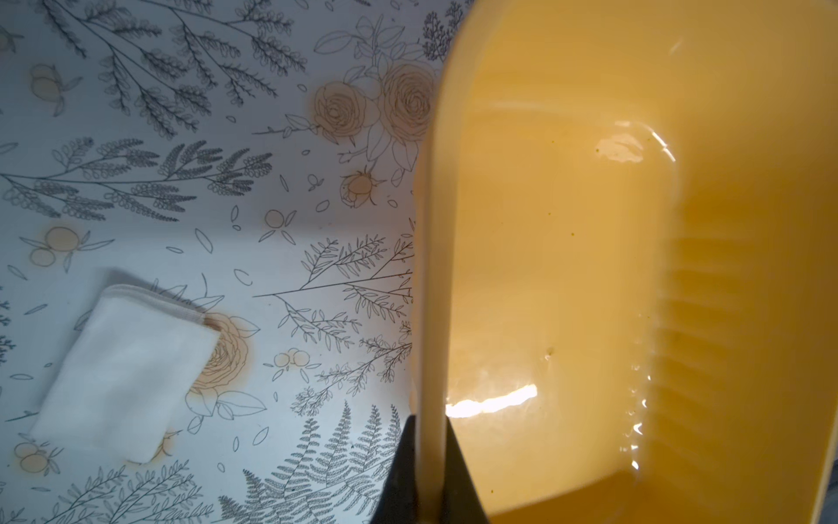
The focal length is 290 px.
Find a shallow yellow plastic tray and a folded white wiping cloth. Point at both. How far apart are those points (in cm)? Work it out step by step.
Shallow yellow plastic tray: pixel (568, 282), depth ≈ 13.9 cm
Folded white wiping cloth: pixel (122, 372), depth ≈ 14.9 cm
Offset in the image plane ≈ 22.5 cm
Depth offset = 14.9 - 13.9 = 1.0 cm
Distance = √(offset in the image plane² + depth offset²) = √(22.5² + 1.0²) = 22.5 cm
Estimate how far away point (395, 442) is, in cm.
20.4
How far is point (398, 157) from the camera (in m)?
0.173
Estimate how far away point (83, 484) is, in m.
0.155
